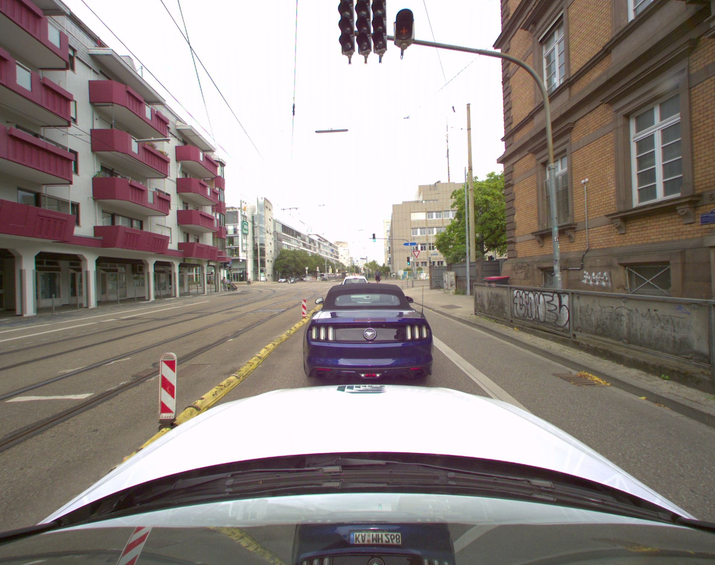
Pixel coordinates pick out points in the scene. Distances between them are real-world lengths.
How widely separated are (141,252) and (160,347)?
16983 mm

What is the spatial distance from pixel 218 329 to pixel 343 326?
6.16m

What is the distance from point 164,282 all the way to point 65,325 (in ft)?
65.5

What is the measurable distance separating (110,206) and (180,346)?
17266 mm

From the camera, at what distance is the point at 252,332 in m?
7.99

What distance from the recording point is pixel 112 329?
31.2 feet

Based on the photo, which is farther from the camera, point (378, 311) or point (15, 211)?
point (15, 211)

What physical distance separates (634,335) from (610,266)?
13.8 feet

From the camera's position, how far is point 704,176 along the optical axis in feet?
18.2

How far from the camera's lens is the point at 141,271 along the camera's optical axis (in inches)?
1005

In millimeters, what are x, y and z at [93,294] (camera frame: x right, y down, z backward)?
(-15101, 656, -16728)

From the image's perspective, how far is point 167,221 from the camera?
23.7m

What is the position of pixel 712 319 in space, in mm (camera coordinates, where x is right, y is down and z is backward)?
(4025, 416, -3334)

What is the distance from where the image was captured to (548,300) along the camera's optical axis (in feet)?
20.0

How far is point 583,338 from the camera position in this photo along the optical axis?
212 inches

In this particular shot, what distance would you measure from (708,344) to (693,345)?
16cm

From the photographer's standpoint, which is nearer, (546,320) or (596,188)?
(546,320)

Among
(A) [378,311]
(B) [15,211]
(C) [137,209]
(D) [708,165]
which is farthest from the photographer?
(C) [137,209]

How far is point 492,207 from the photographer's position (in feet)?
78.8

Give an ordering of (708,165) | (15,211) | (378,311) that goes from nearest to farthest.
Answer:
1. (378,311)
2. (708,165)
3. (15,211)

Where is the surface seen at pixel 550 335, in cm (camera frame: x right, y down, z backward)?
(394, 106, -601)

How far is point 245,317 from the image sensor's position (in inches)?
446

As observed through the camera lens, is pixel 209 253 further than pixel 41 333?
Yes
